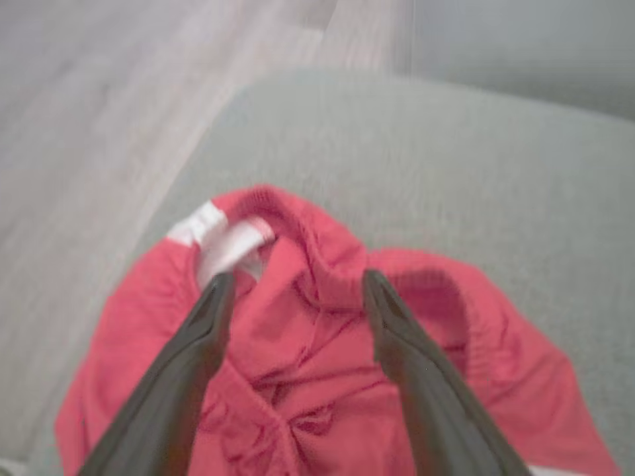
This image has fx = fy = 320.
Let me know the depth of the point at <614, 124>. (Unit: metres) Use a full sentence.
The distance from the camera to the point at <614, 124> is 0.269m.
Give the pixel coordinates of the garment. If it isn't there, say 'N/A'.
<296, 383>
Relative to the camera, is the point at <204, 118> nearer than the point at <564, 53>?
Nope.
